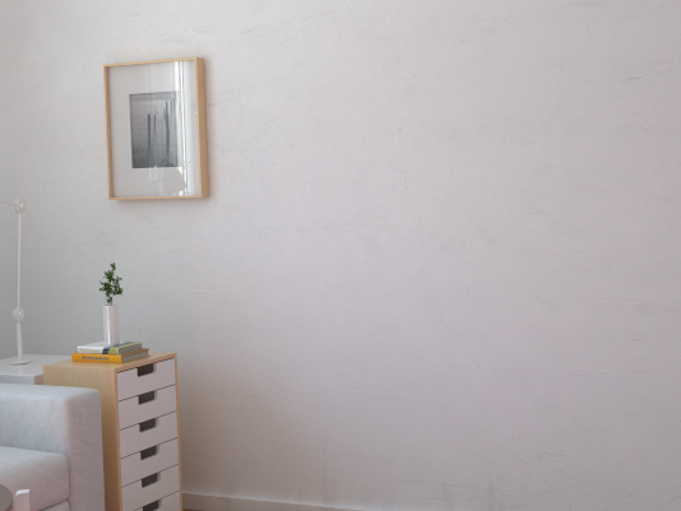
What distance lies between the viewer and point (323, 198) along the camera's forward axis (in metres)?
4.09

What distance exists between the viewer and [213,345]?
4356 millimetres

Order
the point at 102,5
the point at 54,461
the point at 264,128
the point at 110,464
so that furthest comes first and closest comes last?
the point at 102,5, the point at 264,128, the point at 110,464, the point at 54,461

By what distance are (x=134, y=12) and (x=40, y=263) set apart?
110 centimetres

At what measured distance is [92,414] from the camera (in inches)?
145

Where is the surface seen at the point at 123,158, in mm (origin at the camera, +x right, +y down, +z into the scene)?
(-834, -375, 4434)

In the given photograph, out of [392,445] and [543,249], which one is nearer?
[543,249]

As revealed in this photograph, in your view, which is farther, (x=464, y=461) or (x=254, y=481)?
(x=254, y=481)

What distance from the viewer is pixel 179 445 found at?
417cm

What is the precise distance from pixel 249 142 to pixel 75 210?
2.80 feet

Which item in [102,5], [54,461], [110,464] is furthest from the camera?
[102,5]

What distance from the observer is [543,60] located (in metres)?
3.67

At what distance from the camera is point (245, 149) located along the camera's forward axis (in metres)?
4.23

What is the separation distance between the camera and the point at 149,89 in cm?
435

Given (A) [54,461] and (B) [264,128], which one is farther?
(B) [264,128]

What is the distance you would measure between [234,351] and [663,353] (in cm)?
162

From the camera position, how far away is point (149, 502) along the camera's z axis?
158 inches

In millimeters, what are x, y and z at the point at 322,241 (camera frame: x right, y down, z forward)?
(-65, -51, 4108)

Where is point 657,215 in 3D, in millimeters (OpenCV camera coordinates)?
(1010, -125, 3538)

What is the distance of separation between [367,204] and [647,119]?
103 centimetres

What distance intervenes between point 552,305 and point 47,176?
2158mm

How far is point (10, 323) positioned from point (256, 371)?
1184 millimetres

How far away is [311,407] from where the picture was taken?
164 inches
